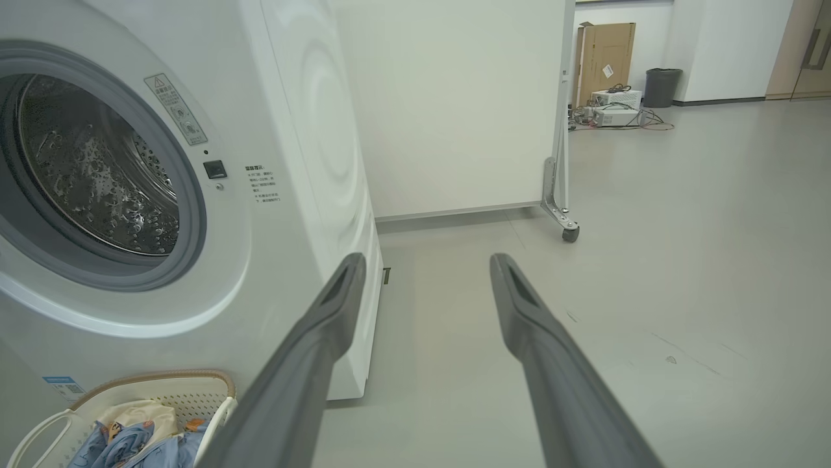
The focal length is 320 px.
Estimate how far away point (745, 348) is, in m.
0.597
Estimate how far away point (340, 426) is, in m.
0.569
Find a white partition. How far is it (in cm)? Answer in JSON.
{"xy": [454, 97], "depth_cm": 91.1}
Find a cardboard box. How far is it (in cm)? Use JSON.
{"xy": [607, 59], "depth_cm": 258.7}
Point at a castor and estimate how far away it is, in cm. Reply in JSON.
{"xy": [569, 232], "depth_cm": 98.0}
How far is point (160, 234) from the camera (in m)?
0.469
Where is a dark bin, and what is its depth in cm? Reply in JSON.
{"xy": [663, 86], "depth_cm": 243.4}
